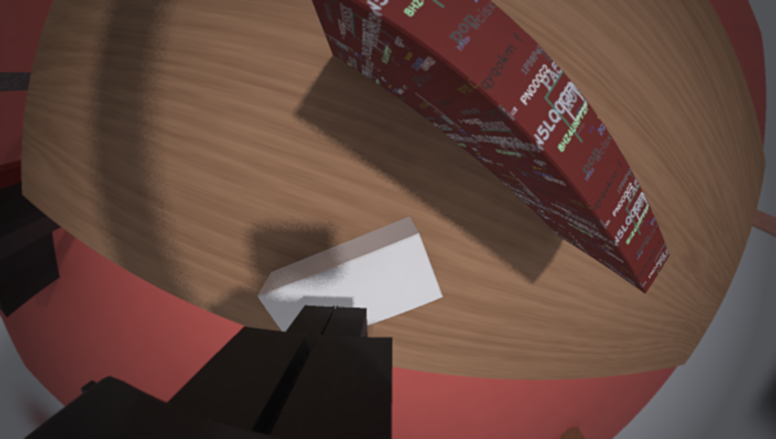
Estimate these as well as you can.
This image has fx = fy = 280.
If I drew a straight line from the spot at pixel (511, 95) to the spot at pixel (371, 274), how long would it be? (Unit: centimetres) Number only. 11
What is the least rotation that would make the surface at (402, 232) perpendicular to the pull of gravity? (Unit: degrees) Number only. 90
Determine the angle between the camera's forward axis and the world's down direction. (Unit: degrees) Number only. 18
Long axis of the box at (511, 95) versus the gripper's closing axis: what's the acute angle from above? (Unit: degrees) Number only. 36
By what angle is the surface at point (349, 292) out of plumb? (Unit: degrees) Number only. 90
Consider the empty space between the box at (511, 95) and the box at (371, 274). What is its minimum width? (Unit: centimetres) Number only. 5
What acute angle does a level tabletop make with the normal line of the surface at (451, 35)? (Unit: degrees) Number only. 90
